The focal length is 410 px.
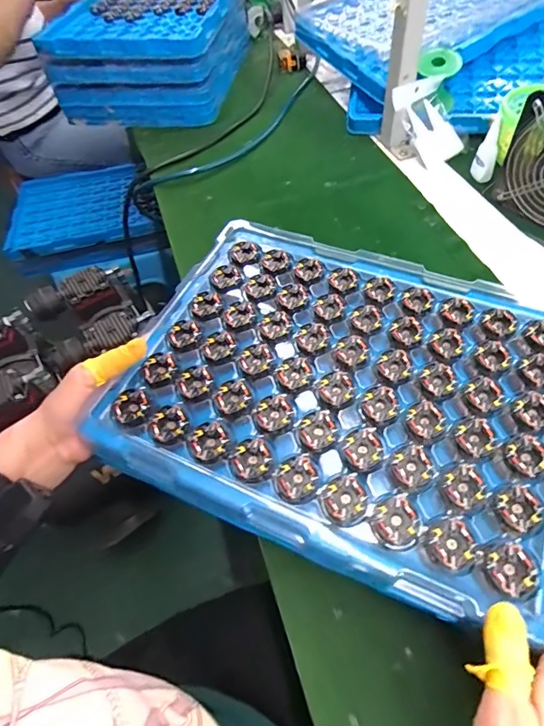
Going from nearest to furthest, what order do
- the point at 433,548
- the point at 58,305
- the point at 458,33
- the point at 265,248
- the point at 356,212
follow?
the point at 433,548, the point at 265,248, the point at 356,212, the point at 458,33, the point at 58,305

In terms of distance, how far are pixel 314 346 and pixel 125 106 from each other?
23.34 inches

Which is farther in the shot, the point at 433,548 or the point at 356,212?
the point at 356,212

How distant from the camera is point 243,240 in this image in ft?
1.487

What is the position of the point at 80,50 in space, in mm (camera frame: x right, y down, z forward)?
(-297, -492, 649)

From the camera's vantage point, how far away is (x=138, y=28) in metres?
0.690

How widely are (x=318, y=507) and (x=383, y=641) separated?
0.368 feet

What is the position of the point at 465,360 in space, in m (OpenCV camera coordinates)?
(0.170, -0.003, 0.343)

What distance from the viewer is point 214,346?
0.384m

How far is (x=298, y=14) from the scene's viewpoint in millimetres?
696

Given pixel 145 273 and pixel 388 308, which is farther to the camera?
pixel 145 273

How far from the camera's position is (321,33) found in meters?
0.653

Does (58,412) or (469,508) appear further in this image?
(58,412)

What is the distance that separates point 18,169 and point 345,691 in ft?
4.334

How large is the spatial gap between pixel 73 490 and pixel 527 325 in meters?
0.939

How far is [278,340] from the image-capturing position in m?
0.379

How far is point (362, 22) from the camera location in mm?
644

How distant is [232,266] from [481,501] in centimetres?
31.4

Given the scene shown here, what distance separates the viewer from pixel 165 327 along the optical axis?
402mm

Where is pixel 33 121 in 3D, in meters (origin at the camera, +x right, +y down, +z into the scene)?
(-0.580, -0.599, 1.044)

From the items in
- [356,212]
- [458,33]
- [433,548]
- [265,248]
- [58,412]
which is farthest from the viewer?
[458,33]

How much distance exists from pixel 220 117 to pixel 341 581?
2.344 ft

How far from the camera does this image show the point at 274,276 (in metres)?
0.419
